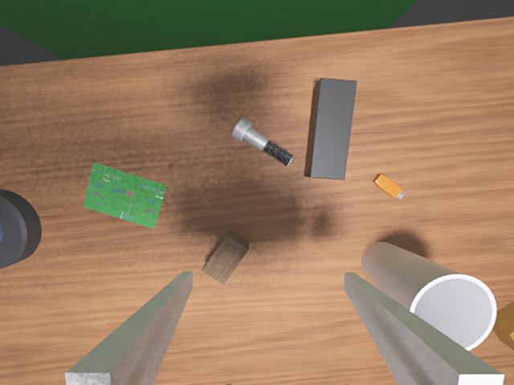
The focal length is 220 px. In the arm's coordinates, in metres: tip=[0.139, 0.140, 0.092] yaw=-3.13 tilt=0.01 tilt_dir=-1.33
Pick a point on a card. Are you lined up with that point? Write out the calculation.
Card: pixel (124, 196)
Going straight down, the gripper lands at: (263, 234)
Error right in the image ≈ -0.162 m
Error up in the image ≈ 0.044 m
Image right, in the arm's axes = (cos(yaw), sin(yaw)) = (cos(-3.13), sin(-3.13)) = (-1.000, -0.012)
Image up, in the arm's axes = (-sin(yaw), cos(yaw)) = (0.012, -1.000)
Move = error right × image right + error up × image up = -0.162 × (-1.000, -0.012) + 0.044 × (0.012, -1.000) = (0.163, -0.042) m
Goal = tip + move = (0.139, 0.140) + (0.163, -0.042) = (0.302, 0.098) m
Distance to move = √(0.163² + (-0.042)²) = 0.168 m
Lined up (within 0.02 m)? 0.168 ≥ 0.02, so no
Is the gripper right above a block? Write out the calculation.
Block: pixel (226, 257)
Going straight down, the gripper lands at: (263, 234)
Error right in the image ≈ -0.041 m
Error up in the image ≈ -0.018 m
Image right, in the arm's axes = (cos(yaw), sin(yaw)) = (cos(-3.13), sin(-3.13)) = (-1.000, -0.012)
Image up, in the arm's axes = (-sin(yaw), cos(yaw)) = (0.012, -1.000)
Move = error right × image right + error up × image up = -0.041 × (-1.000, -0.012) + (-0.018) × (0.012, -1.000) = (0.041, 0.018) m
Goal = tip + move = (0.139, 0.140) + (0.041, 0.018) = (0.180, 0.158) m
Distance to move = √(0.041² + 0.018²) = 0.045 m
Lined up (within 0.02 m)? 0.045 ≥ 0.02, so no
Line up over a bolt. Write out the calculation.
Bolt: pixel (259, 141)
Going straight down, the gripper lands at: (263, 234)
Error right in the image ≈ -0.007 m
Error up in the image ≈ 0.106 m
Image right, in the arm's axes = (cos(yaw), sin(yaw)) = (cos(-3.13), sin(-3.13)) = (-1.000, -0.012)
Image up, in the arm's axes = (-sin(yaw), cos(yaw)) = (0.012, -1.000)
Move = error right × image right + error up × image up = -0.007 × (-1.000, -0.012) + 0.106 × (0.012, -1.000) = (0.008, -0.106) m
Goal = tip + move = (0.139, 0.140) + (0.008, -0.106) = (0.147, 0.034) m
Distance to move = √(0.008² + (-0.106)²) = 0.106 m
Lined up to begin with (within 0.02 m)? 0.106 ≥ 0.02, so no
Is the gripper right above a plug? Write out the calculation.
Plug: pixel (388, 186)
Going straight down, the gripper lands at: (263, 234)
Error right in the image ≈ 0.139 m
Error up in the image ≈ 0.060 m
Image right, in the arm's axes = (cos(yaw), sin(yaw)) = (cos(-3.13), sin(-3.13)) = (-1.000, -0.012)
Image up, in the arm's axes = (-sin(yaw), cos(yaw)) = (0.012, -1.000)
Move = error right × image right + error up × image up = 0.139 × (-1.000, -0.012) + 0.060 × (0.012, -1.000) = (-0.138, -0.062) m
Goal = tip + move = (0.139, 0.140) + (-0.138, -0.062) = (0.001, 0.078) m
Distance to move = √((-0.138)² + (-0.062)²) = 0.151 m
Lined up (within 0.02 m)? 0.151 ≥ 0.02, so no
